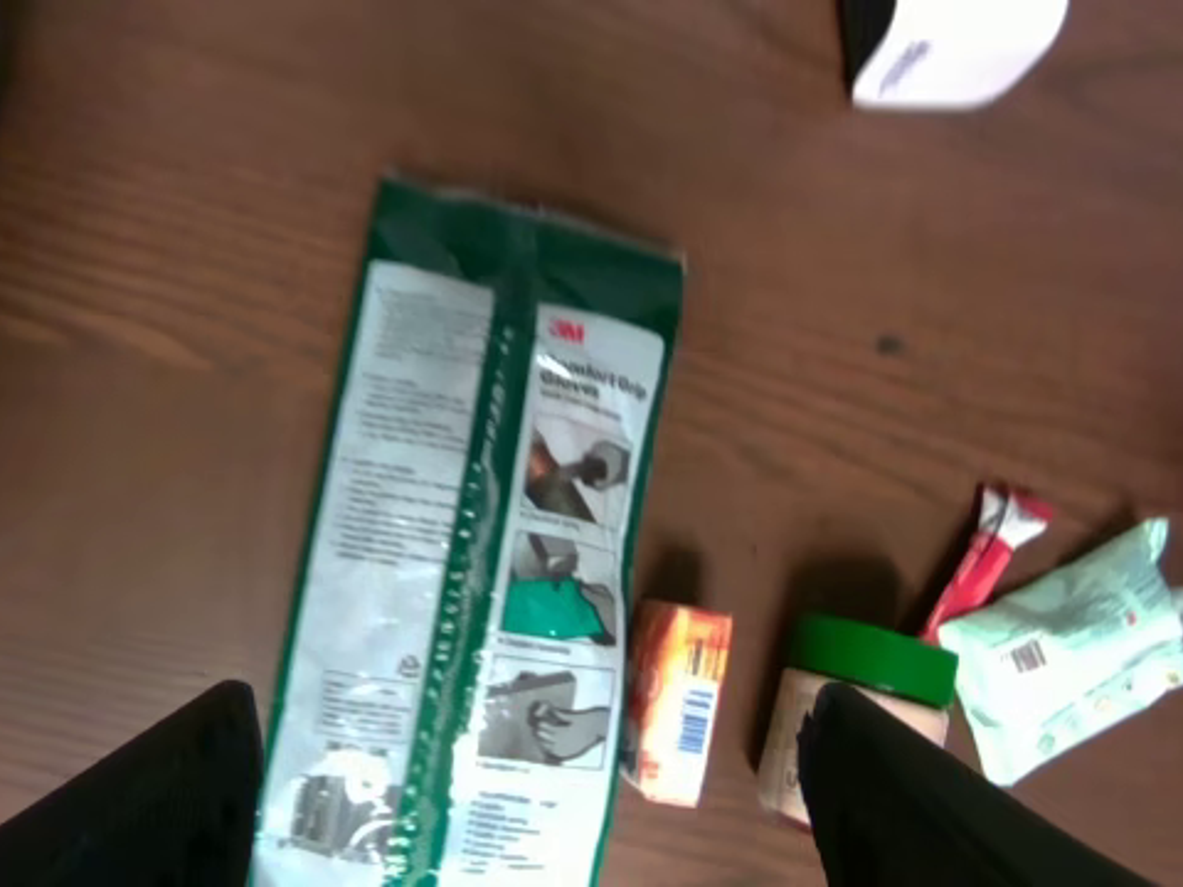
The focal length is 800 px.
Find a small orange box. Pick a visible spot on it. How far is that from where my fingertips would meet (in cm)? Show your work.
Where the fingertips would meet: pixel (518, 727), depth ~ 9.5 cm
Small orange box: pixel (681, 631), depth ~ 31.4 cm
Forward = object depth - fingertip depth = 31.4 - 9.5 = 21.9 cm
Right of the fingertips ~ 6.2 cm
Down from the fingertips ~ 4.0 cm
Total distance = sqrt(forward**2 + right**2 + down**2) = sqrt(21.9**2 + 6.2**2 + 4.0**2) = 23.1 cm
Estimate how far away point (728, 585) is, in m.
0.37
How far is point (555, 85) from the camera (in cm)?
39.0
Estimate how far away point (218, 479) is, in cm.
34.3
